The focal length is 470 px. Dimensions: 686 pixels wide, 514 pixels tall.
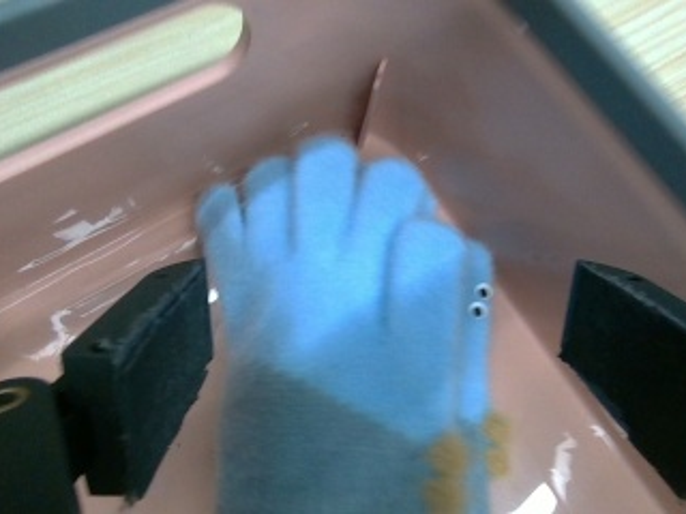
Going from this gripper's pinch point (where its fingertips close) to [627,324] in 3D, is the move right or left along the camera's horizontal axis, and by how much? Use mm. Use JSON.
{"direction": "right", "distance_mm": 37}

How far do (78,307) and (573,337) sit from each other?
0.483 ft

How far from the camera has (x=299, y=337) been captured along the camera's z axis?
0.125 m

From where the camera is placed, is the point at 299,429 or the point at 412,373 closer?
the point at 299,429

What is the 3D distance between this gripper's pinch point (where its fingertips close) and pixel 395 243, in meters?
0.037

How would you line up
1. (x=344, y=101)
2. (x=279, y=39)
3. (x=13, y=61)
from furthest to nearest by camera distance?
(x=344, y=101), (x=279, y=39), (x=13, y=61)

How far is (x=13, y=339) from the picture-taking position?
150 mm

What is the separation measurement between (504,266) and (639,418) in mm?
99

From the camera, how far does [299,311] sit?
0.136 meters

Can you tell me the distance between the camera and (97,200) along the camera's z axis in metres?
0.133

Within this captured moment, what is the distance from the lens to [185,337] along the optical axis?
0.251 feet

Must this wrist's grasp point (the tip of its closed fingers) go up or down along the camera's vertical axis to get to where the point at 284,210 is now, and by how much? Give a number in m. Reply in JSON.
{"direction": "up", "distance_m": 0.023}

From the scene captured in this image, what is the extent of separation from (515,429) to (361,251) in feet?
0.272

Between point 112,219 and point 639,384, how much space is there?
14.3 centimetres

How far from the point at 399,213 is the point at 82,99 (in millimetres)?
136

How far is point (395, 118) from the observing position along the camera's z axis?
0.176m

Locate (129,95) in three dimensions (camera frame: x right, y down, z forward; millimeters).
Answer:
(-87, -66, 189)

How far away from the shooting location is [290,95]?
147mm

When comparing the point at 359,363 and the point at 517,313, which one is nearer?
the point at 359,363

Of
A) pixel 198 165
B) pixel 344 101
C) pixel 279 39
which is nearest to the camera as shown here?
pixel 279 39

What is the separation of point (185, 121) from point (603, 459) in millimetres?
174

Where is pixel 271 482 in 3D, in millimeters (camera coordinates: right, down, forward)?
(-16, 50, 102)

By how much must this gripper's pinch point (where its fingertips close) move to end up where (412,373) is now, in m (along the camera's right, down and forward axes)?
(0.009, 0.025, 0.017)

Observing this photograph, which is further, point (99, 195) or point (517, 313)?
point (517, 313)

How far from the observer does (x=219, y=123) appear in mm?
138

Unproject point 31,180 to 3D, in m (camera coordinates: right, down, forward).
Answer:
(-0.074, -0.018, 0.111)

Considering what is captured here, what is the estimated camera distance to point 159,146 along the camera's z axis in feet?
0.426
